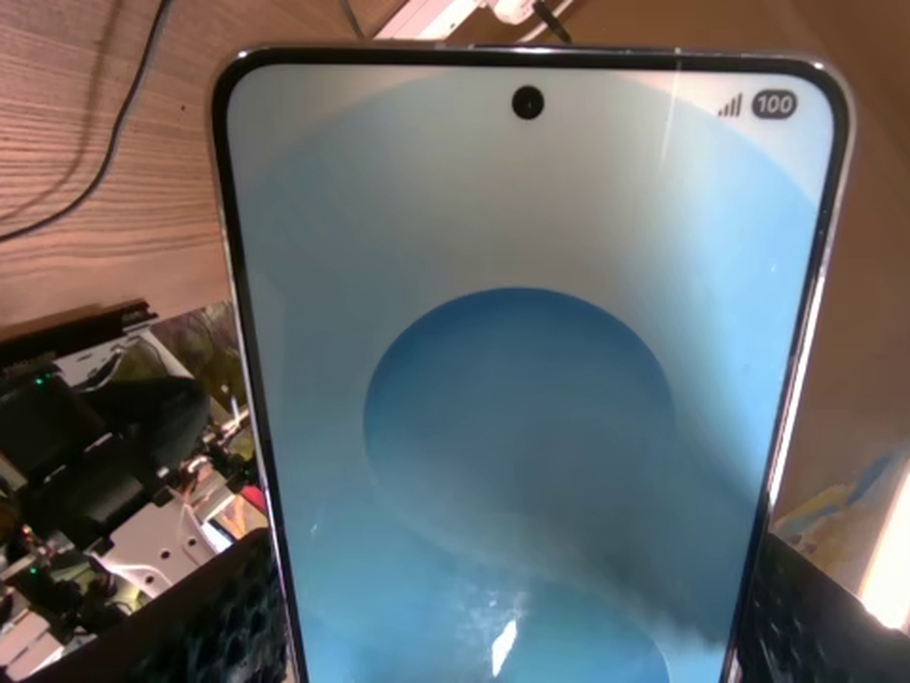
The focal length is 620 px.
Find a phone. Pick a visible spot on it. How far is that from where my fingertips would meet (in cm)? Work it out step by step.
Where the fingertips would meet: at (508, 561), depth ≈ 9.5 cm
Phone: at (527, 219), depth ≈ 7.2 cm
Ahead = object depth - fingertip depth = 7.2 - 9.5 = -2.3 cm
Right of the fingertips ≈ 0.3 cm
Down from the fingertips ≈ -4.8 cm
Distance = sqrt(ahead^2 + right^2 + down^2) = sqrt((-2.3)^2 + 0.3^2 + (-4.8)^2) = 5.3 cm
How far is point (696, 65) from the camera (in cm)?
6.6
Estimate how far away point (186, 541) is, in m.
0.45
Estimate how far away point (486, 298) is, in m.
0.08
